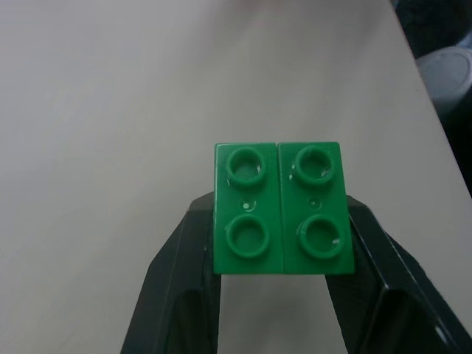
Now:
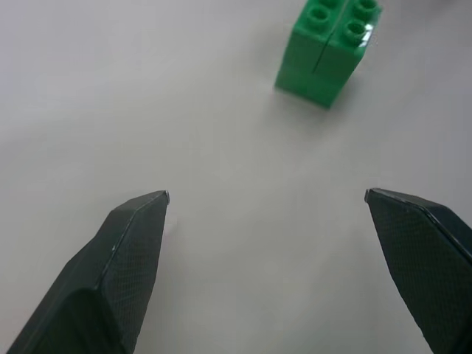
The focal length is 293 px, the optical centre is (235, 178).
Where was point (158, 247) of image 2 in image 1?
on the gripper
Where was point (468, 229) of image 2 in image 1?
on the gripper
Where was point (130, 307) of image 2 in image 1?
on the gripper
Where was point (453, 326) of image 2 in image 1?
on the gripper
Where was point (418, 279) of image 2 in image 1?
on the gripper
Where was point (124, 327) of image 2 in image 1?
on the gripper
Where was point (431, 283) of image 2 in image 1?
on the gripper
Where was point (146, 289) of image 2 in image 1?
on the gripper
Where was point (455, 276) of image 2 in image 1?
on the gripper
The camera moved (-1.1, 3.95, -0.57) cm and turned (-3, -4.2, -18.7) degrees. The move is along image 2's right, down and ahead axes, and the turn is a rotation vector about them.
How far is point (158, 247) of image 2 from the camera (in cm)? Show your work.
Match in image 1: it moves with the camera, so can't triangulate
Depth ~ 9.0 cm
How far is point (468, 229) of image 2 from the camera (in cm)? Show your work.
Match in image 1: it moves with the camera, so can't triangulate
Depth ~ 6.7 cm
